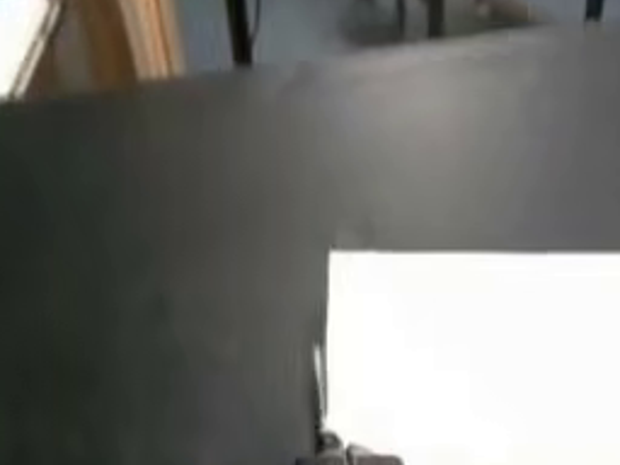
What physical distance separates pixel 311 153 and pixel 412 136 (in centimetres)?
5.9

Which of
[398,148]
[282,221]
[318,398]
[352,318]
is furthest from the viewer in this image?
[398,148]

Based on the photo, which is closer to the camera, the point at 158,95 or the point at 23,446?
the point at 23,446

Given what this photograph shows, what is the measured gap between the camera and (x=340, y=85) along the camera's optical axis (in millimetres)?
519

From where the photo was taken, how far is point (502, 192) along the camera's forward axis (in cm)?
39.9

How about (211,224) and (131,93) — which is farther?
(131,93)

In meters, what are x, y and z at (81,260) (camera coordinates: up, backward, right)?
(-0.013, -0.380, -0.109)

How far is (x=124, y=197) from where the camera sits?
0.427m

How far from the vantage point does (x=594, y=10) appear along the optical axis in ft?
7.889

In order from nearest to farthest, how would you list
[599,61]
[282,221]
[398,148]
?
1. [282,221]
2. [398,148]
3. [599,61]

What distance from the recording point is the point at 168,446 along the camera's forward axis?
0.278 m

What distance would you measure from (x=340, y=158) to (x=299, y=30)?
2535 mm

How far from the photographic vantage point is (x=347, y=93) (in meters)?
0.508

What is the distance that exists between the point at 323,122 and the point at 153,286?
0.170 meters

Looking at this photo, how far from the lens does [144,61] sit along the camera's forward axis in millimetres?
994

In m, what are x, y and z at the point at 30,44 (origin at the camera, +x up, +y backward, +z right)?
(0.164, -0.710, -0.246)

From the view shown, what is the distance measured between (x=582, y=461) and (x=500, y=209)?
0.157 m

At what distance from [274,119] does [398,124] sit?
0.075 metres

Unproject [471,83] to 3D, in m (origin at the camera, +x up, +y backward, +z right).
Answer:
(0.093, -0.503, 0.101)

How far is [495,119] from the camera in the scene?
18.16 inches

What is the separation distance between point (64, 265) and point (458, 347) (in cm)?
19.2

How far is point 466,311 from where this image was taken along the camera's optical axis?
0.322 metres

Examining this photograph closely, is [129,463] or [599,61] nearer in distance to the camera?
[129,463]
